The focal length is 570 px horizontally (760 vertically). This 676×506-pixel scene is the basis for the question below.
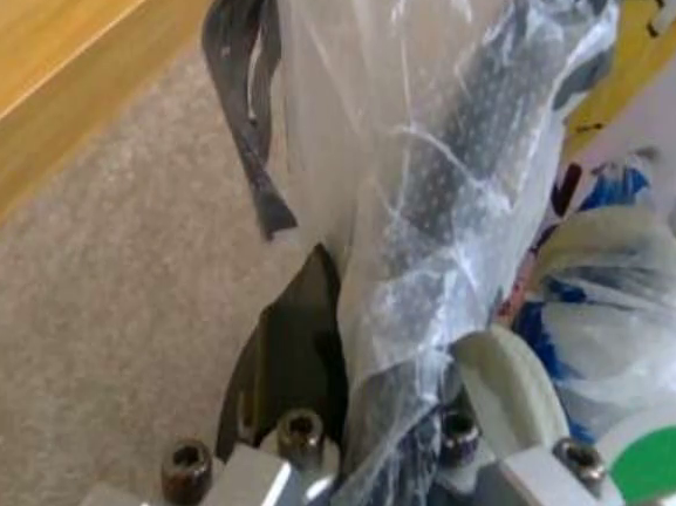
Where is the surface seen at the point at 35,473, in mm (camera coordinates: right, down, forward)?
(-188, 103, 334)

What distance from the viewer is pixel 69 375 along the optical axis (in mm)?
362

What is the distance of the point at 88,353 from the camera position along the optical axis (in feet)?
1.221

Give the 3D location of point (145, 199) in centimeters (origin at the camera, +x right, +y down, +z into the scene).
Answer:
(-14.7, -3.1, 42.9)

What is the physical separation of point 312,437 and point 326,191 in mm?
46

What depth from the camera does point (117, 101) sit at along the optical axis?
1.410ft

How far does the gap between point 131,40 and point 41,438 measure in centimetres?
21.2

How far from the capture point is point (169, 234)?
42.7 centimetres

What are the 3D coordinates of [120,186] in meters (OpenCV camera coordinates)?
(-0.165, -0.038, 0.422)

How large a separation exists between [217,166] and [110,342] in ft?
0.469

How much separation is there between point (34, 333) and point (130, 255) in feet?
0.257

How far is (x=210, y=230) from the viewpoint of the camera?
1.453ft

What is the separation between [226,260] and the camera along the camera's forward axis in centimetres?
44.0

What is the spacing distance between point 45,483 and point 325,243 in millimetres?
289

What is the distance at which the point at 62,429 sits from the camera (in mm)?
350

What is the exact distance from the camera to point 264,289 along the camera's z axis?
44.4 cm

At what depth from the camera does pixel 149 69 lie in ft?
1.458
